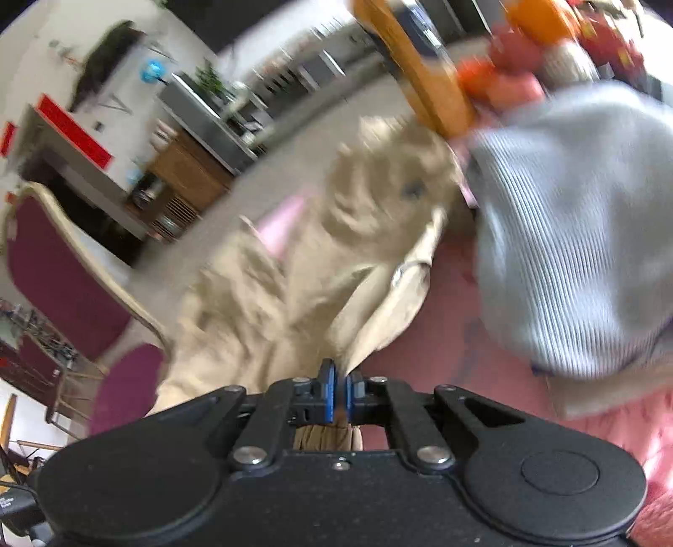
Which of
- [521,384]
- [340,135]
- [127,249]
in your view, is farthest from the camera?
[127,249]

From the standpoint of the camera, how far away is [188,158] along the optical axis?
184.6 centimetres

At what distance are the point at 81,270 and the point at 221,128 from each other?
180.3cm

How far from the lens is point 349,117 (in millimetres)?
1625

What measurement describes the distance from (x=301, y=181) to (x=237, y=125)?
98.0cm

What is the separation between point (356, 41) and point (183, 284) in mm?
1980

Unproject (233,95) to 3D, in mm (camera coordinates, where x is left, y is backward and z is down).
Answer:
(767, -1785, -1378)

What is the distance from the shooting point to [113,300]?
493 mm

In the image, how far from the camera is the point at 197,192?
2048mm

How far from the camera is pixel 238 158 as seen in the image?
2057 mm

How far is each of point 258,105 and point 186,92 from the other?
1.739ft

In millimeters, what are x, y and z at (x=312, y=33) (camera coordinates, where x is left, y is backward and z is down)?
(206, -1568, -1732)

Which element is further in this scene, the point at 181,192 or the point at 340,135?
the point at 181,192

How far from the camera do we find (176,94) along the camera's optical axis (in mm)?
1594

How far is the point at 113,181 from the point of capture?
2.13 m

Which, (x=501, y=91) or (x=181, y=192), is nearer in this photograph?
(x=501, y=91)

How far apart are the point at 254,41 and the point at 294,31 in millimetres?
283

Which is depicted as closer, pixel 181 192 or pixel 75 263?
pixel 75 263

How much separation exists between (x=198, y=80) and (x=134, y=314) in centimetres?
203.3

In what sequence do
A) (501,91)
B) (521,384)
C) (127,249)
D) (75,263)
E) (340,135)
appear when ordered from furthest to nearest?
(127,249)
(340,135)
(75,263)
(501,91)
(521,384)

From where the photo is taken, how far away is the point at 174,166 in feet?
6.08

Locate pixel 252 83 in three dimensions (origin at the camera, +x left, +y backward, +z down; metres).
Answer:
(0.620, -1.732, -1.429)

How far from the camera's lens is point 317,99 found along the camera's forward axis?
1.91m
